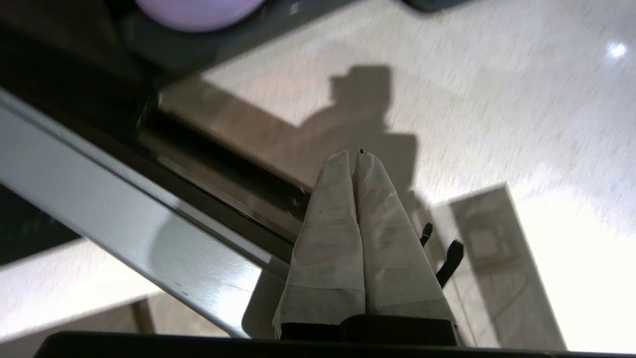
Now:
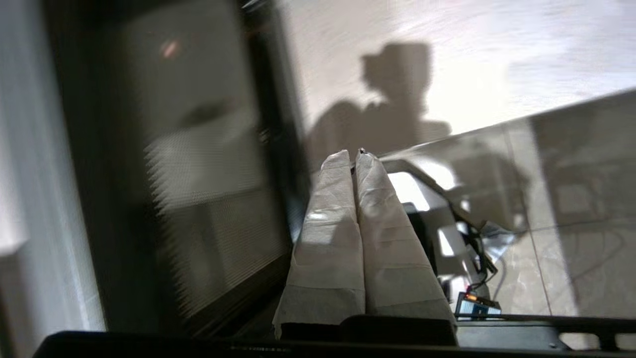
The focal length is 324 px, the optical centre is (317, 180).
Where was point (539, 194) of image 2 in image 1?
hidden
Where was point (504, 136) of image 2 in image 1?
hidden
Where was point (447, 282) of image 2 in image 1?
hidden
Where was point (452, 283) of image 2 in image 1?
hidden
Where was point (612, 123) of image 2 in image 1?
hidden
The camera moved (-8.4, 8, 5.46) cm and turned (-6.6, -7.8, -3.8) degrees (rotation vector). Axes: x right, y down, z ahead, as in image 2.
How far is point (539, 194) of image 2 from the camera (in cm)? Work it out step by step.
Match in image 1: hidden, so can't triangulate
Depth by eye ≈ 102.6 cm
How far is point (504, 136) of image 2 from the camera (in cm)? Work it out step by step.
Match in image 1: hidden, so can't triangulate
Depth by eye ≈ 104.4 cm
